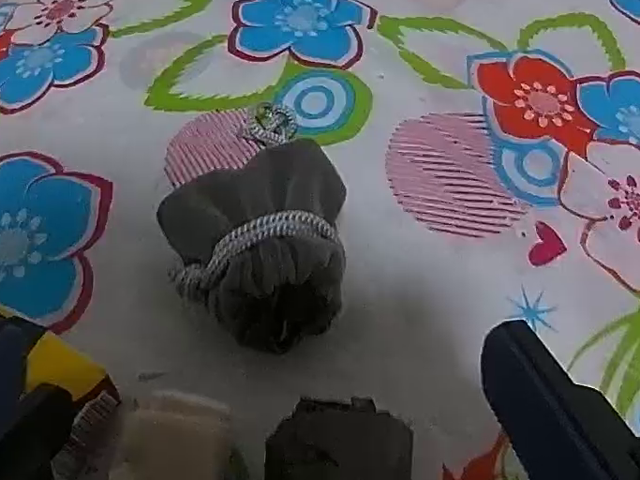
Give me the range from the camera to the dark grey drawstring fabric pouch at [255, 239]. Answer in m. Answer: Estimated at 0.148 metres.
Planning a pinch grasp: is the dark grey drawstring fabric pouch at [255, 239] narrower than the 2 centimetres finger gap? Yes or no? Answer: No.
